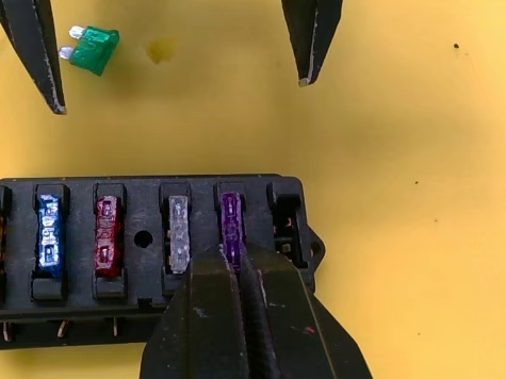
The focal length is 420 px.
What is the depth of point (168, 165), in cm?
14.4
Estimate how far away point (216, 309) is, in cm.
7.0
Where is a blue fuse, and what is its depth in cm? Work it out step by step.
Position in the image: (50, 233)
Edges: (50, 195), (50, 275)
Apparent size = 275 − 195 = 80 px
Actual size ≈ 2.0 cm
Distance = focal length × actual size / apparent size = 420 × 2.0 / 80 = 10.5 cm
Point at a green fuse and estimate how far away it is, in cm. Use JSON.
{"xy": [97, 43], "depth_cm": 14.9}
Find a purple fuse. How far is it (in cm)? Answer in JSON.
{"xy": [230, 201], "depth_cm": 11.0}
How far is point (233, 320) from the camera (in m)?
0.07
